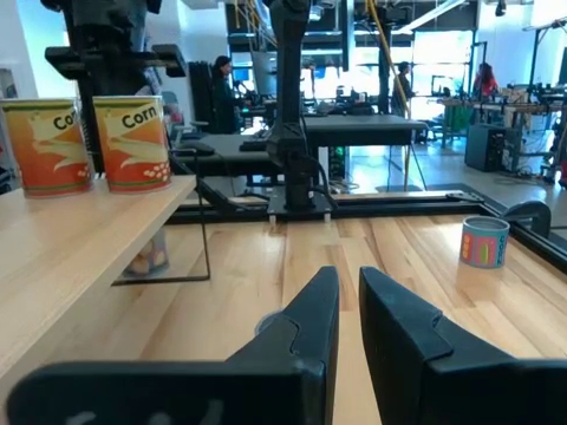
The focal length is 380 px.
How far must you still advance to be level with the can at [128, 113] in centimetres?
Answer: 29.6
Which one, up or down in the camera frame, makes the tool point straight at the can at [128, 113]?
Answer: up
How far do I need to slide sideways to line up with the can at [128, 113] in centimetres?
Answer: 20.3 to the left
